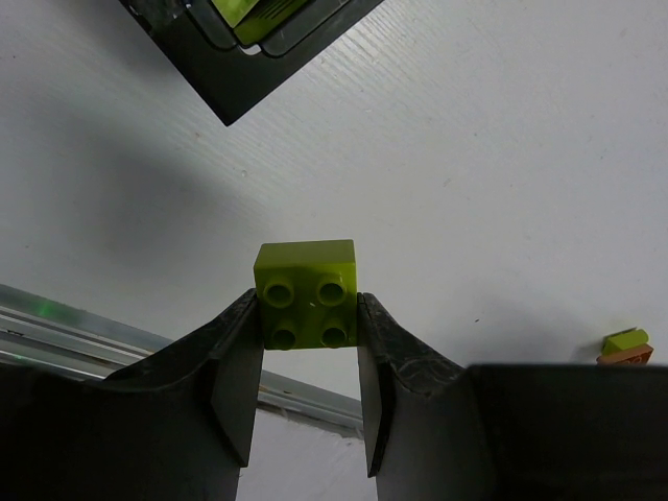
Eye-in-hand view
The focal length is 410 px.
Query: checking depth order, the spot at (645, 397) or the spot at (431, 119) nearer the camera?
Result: The spot at (645, 397).
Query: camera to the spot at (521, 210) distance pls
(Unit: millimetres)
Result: Around 328 millimetres.
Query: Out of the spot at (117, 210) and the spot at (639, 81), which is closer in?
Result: The spot at (117, 210).
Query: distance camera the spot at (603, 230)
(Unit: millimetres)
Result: Around 368 millimetres.
